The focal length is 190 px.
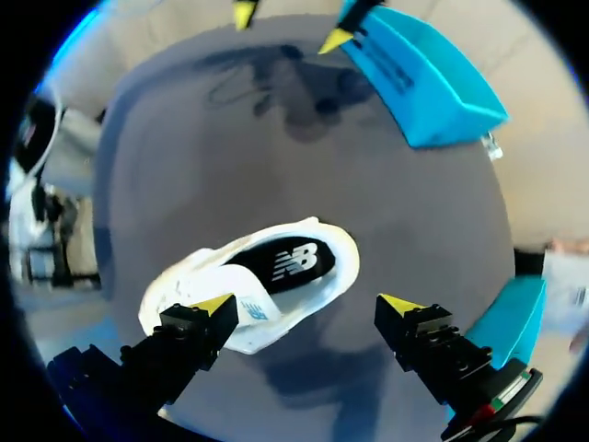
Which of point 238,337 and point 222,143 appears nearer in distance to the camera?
point 238,337

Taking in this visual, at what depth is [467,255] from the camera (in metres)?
0.287

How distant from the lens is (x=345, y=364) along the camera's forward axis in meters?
0.238

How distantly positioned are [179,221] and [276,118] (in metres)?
0.215

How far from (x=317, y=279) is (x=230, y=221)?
13.5cm

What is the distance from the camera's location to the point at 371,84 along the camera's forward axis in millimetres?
305

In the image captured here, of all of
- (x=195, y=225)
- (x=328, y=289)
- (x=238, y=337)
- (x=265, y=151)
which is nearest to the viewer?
(x=238, y=337)

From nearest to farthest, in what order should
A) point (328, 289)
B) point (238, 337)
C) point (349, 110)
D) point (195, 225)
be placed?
point (238, 337)
point (328, 289)
point (195, 225)
point (349, 110)

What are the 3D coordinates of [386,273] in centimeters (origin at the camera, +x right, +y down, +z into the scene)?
(11.6, 6.8, 26.1)

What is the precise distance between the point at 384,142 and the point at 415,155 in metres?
0.067

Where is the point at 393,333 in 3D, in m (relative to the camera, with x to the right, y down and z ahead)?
(0.041, 0.051, 0.076)

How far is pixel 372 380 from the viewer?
0.779 ft

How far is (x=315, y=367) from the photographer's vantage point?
232 mm

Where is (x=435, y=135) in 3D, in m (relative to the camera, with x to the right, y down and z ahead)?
(0.219, -0.155, 0.251)

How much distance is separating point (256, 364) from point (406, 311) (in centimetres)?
24.9

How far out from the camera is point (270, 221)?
25.1cm

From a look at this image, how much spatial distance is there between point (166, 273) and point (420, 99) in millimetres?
435

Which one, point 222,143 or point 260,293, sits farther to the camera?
point 222,143

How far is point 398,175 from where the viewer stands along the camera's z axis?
283mm

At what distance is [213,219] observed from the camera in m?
0.242

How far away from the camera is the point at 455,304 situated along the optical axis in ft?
0.891

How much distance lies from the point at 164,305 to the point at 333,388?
0.274 metres

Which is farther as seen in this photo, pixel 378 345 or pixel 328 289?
pixel 378 345
